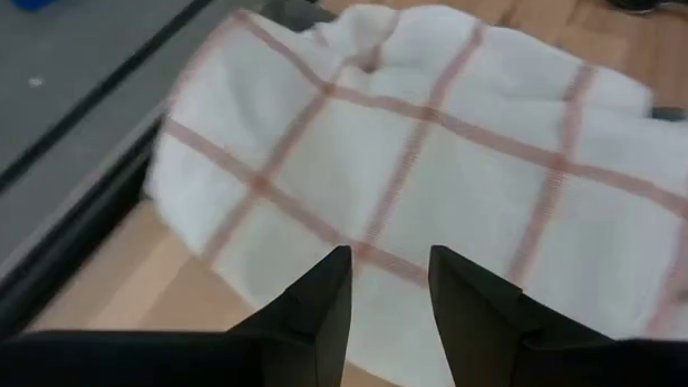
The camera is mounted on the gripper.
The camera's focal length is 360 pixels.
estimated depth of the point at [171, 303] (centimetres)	20
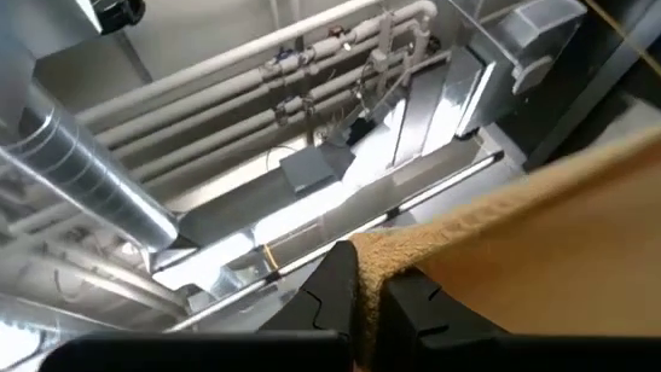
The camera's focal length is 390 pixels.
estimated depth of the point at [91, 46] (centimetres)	174
